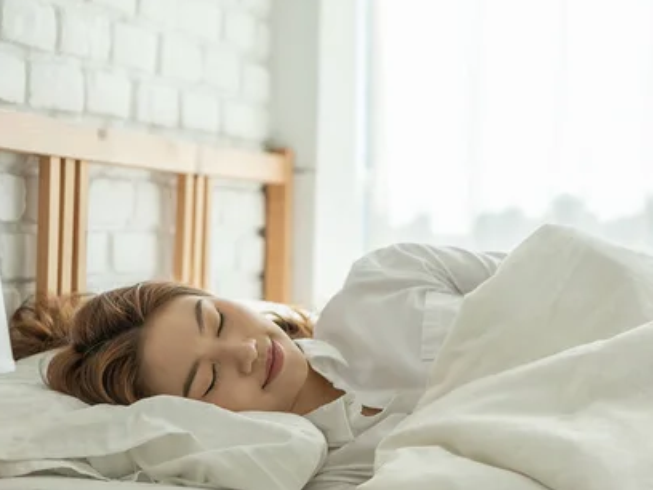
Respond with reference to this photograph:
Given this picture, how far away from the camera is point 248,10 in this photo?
3.12 metres

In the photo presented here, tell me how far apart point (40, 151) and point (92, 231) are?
0.30 m

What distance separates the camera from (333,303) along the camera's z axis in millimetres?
2233

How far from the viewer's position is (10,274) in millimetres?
2279

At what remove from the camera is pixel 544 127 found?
301 cm

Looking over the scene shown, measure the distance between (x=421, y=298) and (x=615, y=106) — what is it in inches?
37.1

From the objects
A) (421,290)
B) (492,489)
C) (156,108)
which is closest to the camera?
(492,489)

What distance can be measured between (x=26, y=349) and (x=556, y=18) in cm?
140

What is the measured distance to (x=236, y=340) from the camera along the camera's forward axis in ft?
6.62

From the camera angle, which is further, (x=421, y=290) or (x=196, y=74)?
(x=196, y=74)

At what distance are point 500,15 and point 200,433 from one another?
1540 millimetres

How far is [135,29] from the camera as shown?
2.65 meters

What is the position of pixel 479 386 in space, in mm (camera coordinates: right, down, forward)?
(192, 178, 1762)

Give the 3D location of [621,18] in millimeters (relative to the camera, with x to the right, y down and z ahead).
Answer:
(617, -473, 2920)

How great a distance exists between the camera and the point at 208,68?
293 centimetres

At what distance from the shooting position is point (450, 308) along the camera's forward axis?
2.14 metres

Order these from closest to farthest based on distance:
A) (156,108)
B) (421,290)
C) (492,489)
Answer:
(492,489) < (421,290) < (156,108)

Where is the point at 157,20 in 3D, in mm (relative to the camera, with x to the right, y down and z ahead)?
(-326, -434, 2735)

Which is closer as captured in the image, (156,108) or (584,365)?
(584,365)

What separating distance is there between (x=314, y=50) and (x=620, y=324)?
4.64ft

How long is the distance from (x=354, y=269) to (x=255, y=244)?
2.87ft

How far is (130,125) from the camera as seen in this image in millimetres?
2644

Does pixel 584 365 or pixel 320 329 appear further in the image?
pixel 320 329
